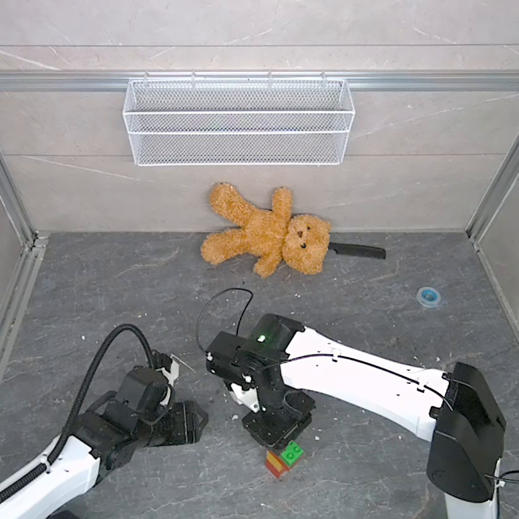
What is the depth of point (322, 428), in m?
0.907
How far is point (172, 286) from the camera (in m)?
1.130
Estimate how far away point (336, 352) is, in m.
0.551
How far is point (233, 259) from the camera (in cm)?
116.0
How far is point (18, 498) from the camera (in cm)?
49.0
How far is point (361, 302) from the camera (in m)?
1.099
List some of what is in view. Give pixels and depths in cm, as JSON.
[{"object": "black comb", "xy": [377, 252], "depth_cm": 119.9}, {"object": "brown teddy bear", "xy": [276, 238], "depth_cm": 113.6}, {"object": "white wire mesh basket", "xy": [319, 124], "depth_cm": 90.8}, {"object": "blue tape roll", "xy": [427, 296], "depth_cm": 110.1}]
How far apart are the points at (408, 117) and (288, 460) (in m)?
0.748
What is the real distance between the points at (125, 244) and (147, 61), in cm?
46.2
